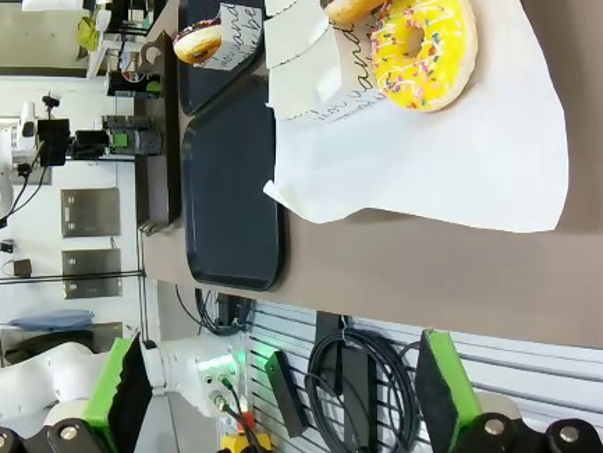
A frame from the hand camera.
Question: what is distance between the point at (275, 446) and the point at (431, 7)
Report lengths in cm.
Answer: I get 83.9 cm.

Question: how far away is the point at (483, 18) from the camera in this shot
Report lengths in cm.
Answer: About 28.8 cm.

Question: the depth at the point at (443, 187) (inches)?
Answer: Maybe 12.3 in.

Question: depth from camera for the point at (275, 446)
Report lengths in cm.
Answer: 90.8 cm or so.

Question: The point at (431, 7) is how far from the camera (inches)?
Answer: Maybe 11.8 in.

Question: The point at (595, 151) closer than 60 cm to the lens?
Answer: Yes.

